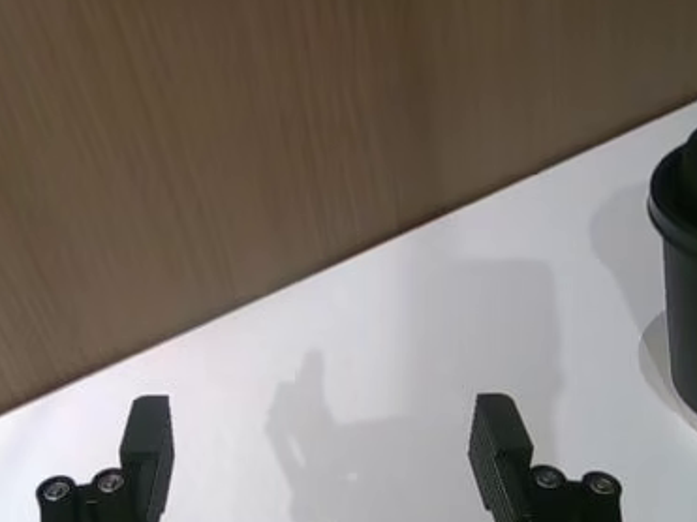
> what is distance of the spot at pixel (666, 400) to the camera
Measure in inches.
12.1 in
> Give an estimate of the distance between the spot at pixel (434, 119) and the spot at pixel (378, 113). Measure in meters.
0.038 m
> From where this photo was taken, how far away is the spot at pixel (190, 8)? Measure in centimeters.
32.5 cm
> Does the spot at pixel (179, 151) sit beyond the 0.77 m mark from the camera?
no
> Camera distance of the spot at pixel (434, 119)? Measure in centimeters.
42.0 cm
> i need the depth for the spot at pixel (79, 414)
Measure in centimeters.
35.8 cm
